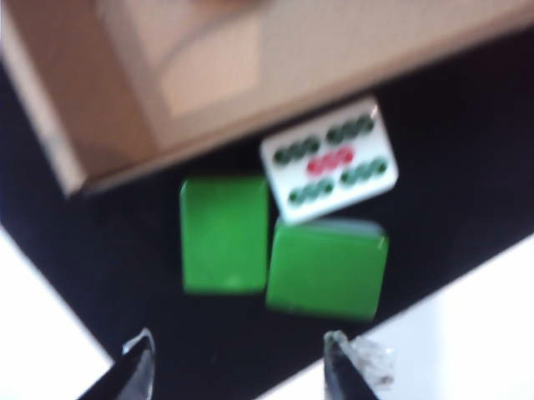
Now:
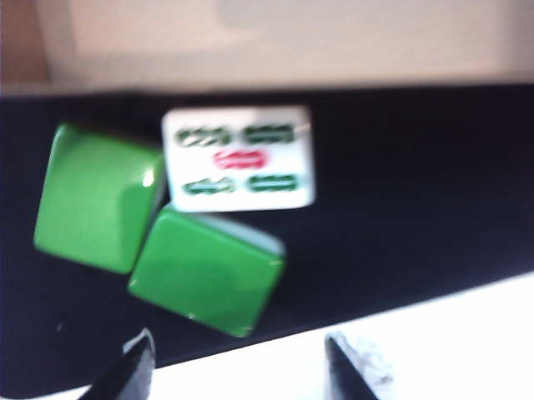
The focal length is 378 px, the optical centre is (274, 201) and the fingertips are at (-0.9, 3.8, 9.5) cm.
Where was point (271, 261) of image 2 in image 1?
[378, 245]
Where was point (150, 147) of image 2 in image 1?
[254, 177]
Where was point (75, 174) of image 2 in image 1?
[203, 219]
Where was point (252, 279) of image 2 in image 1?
[365, 266]
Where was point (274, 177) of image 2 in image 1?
[361, 167]
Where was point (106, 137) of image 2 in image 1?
[218, 181]
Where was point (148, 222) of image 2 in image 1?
[269, 241]
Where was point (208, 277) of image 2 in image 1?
[328, 275]
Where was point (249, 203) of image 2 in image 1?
[345, 198]
